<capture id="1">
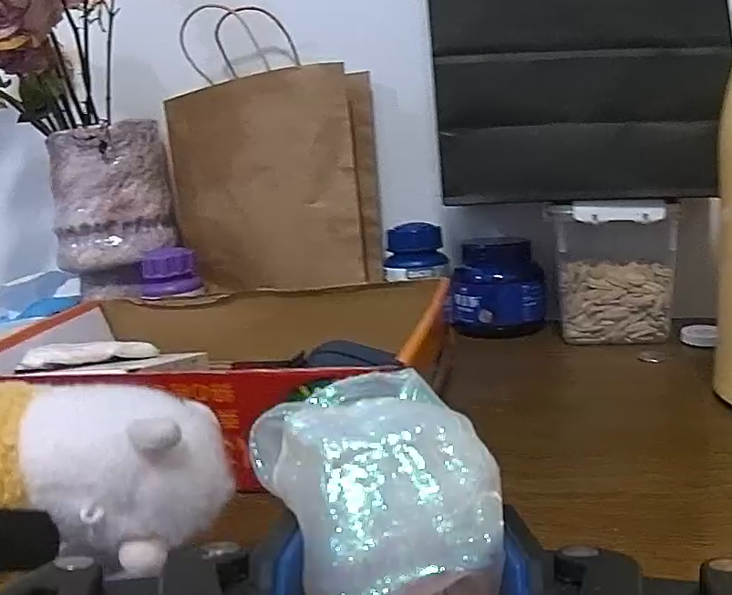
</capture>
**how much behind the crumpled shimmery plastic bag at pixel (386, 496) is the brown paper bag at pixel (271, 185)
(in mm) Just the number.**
516

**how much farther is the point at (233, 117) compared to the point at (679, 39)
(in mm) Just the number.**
162

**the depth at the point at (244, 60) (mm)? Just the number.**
693

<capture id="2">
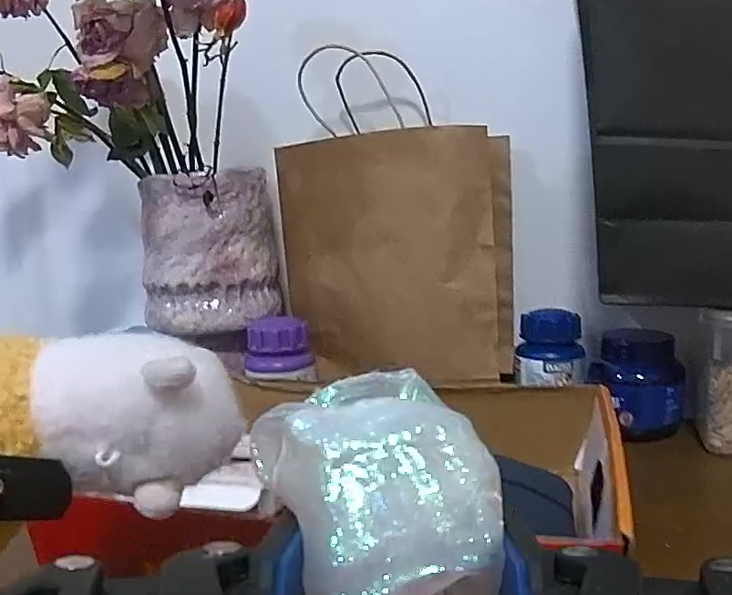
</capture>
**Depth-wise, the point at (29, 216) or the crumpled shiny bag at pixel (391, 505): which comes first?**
crumpled shiny bag at pixel (391, 505)

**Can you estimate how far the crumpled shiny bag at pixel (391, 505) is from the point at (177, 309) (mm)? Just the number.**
509

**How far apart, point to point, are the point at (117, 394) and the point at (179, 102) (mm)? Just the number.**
504

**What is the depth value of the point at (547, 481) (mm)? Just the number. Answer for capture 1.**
336

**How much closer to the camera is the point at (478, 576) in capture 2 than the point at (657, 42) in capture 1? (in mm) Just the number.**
373

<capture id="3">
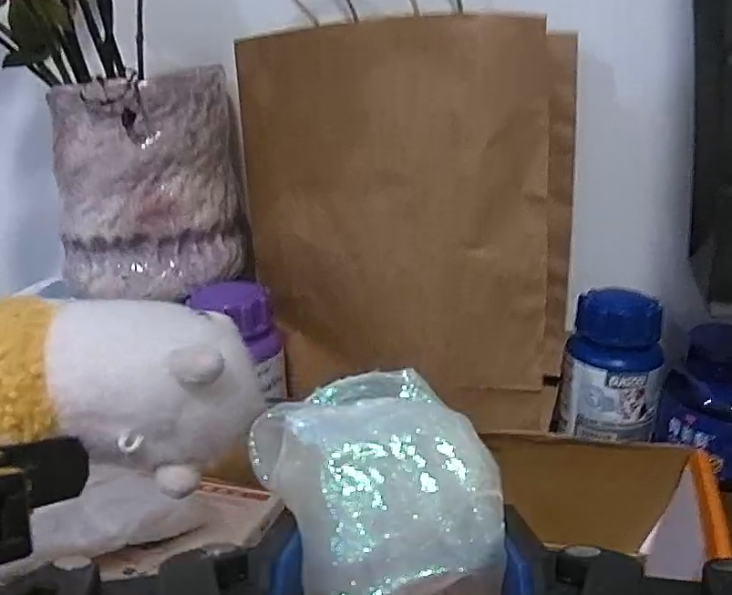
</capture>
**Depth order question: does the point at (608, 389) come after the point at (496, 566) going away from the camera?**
yes

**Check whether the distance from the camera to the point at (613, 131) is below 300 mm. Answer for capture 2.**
no

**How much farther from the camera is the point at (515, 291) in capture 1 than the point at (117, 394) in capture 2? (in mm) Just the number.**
404

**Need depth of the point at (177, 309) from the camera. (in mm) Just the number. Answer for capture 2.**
594

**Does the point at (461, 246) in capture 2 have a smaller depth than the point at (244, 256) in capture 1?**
yes

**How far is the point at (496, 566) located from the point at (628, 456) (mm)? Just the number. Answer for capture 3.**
207

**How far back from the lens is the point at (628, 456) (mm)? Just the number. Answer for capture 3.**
293

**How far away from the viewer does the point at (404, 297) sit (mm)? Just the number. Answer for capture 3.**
395

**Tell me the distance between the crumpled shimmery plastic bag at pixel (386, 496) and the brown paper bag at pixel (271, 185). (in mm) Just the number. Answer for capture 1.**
543

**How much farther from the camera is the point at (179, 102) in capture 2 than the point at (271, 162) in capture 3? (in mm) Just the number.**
196

